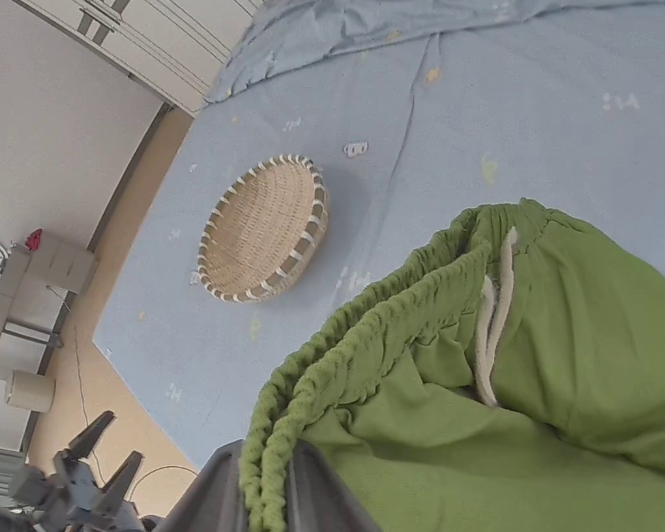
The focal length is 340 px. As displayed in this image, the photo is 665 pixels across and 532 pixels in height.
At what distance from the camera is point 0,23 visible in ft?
5.359

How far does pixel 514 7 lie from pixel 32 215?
135.39 inches

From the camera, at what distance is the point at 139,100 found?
2850mm

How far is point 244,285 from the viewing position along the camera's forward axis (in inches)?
22.25

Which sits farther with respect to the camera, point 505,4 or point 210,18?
point 210,18

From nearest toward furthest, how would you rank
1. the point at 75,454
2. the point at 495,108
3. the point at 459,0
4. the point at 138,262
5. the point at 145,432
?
1. the point at 75,454
2. the point at 495,108
3. the point at 459,0
4. the point at 138,262
5. the point at 145,432

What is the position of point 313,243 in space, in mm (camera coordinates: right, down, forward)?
(-26, -31, 465)

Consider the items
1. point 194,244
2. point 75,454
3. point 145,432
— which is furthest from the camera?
point 145,432

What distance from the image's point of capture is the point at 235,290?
55.8 centimetres

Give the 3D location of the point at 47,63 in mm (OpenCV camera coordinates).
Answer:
(-2456, -1890, 2060)

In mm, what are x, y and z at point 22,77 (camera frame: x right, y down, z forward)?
(-2603, -1720, 1918)

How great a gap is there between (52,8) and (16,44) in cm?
135.8

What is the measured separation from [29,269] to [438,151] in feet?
10.174

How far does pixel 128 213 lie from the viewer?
8.720ft

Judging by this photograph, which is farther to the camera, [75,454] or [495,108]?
[495,108]

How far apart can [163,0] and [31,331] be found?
298.6 centimetres

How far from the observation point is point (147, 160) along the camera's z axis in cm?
292.0

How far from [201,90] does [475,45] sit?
1859 millimetres

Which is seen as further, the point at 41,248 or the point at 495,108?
the point at 41,248

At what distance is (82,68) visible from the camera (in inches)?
91.61

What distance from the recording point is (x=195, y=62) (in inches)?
63.52

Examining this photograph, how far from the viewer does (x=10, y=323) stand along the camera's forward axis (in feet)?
7.005

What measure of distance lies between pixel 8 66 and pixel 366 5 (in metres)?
3.253
